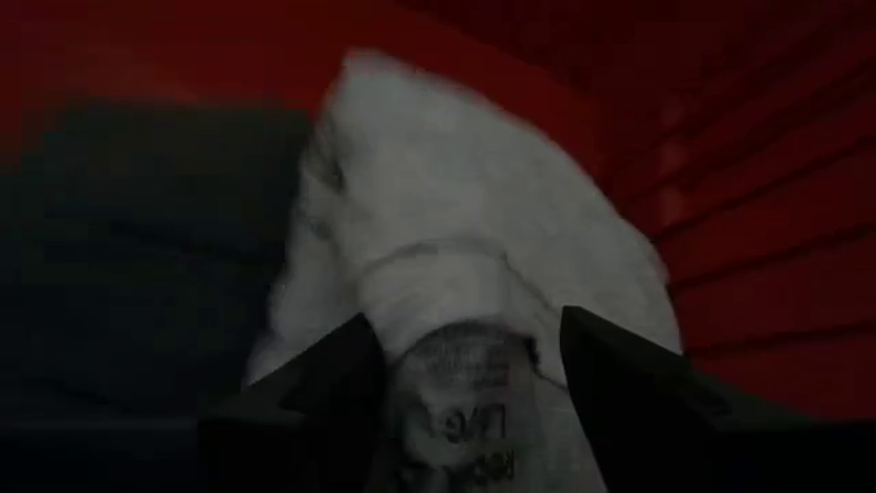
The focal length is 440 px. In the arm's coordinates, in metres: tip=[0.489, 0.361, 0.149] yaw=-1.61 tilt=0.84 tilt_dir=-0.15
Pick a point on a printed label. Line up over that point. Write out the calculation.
Printed label: pixel (459, 384)
Spot straight below the gripper: (481, 328)
Error right in the image ≈ -0.008 m
Error up in the image ≈ -0.017 m
Image right, in the arm's axes = (cos(yaw), sin(yaw)) = (cos(-1.61), sin(-1.61)) = (-0.039, -0.999)
Image up, in the arm's axes = (-sin(yaw), cos(yaw)) = (0.999, -0.039)
Move = error right · image right + error up · image up = -0.008 · (-0.039, -0.999) + (-0.017) · (0.999, -0.039) = (-0.017, 0.009) m
Goal = tip + move = (0.489, 0.361) + (-0.017, 0.009) = (0.472, 0.370) m
Distance to move = √((-0.017)² + 0.009²) = 0.019 m
Lined up already (within 0.02 m)? 0.019 < 0.02, so yes
